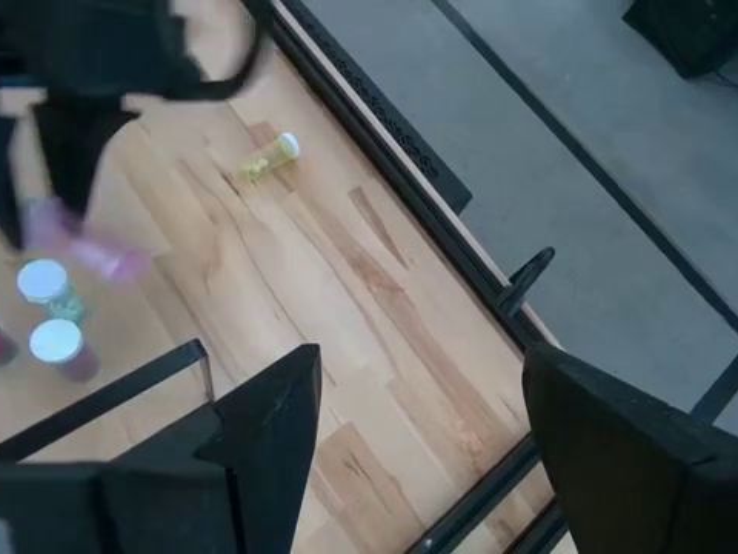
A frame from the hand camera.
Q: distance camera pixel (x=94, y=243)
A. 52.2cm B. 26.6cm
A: B
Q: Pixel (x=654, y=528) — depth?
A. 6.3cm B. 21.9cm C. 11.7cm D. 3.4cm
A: A
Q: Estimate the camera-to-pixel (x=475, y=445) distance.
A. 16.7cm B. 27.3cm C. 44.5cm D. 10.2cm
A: C
